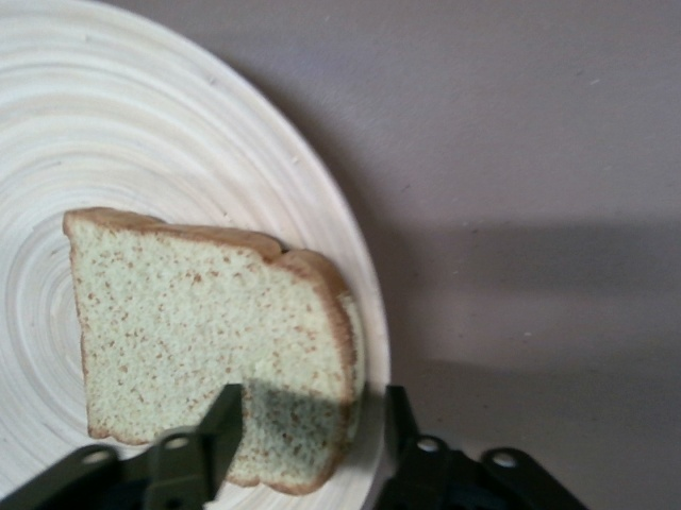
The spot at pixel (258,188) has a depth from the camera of 167 millimetres.
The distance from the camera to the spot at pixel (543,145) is 168 millimetres.
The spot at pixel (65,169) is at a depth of 201 millimetres.
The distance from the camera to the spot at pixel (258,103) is 158 millimetres.
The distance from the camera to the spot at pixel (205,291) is 162 millimetres.
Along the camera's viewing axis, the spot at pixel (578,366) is 178 millimetres out.
